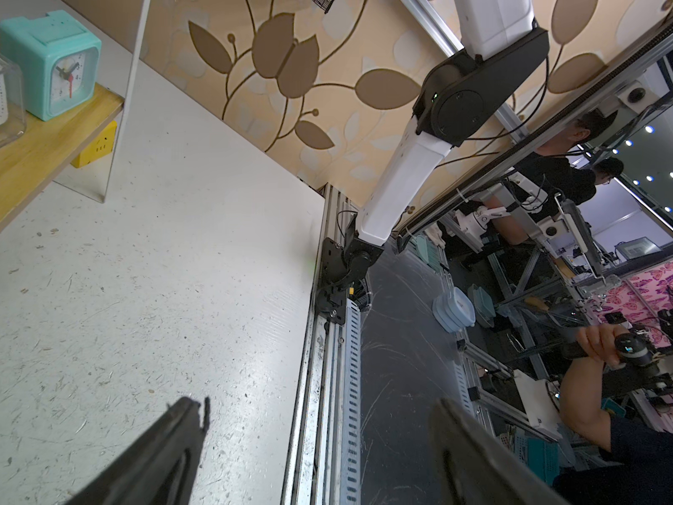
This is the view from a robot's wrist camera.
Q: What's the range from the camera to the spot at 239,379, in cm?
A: Depth: 38.1 cm.
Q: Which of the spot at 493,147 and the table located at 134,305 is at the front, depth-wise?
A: The closer one is the table located at 134,305.
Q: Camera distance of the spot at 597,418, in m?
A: It's roughly 0.717 m from the lens.
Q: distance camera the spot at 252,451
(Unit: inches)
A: That's 13.7 in.
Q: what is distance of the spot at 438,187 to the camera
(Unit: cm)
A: Around 81.9 cm.
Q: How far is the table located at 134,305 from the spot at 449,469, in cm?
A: Roughly 38.4 cm in a straight line.
